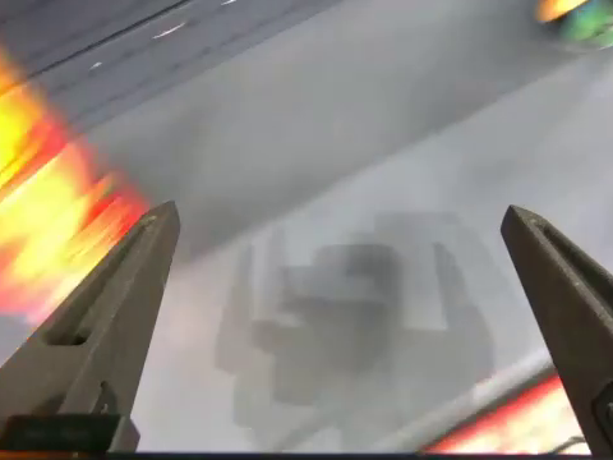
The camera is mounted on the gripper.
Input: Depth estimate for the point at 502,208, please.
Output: 221 mm from the camera.
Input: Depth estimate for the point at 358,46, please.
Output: 307 mm from the camera.
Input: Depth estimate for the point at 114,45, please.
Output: 287 mm from the camera.
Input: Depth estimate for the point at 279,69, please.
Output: 311 mm from the camera.
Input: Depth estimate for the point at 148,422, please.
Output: 204 mm from the camera.
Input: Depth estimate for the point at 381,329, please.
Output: 203 mm from the camera.
